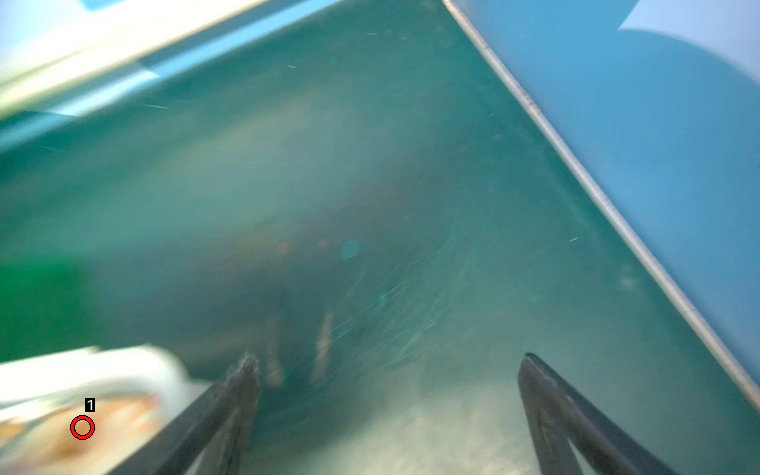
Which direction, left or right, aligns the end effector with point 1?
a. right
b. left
b. left
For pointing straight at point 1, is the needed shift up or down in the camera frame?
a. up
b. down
b. down
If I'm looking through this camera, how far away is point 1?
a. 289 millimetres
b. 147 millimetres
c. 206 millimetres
b. 147 millimetres
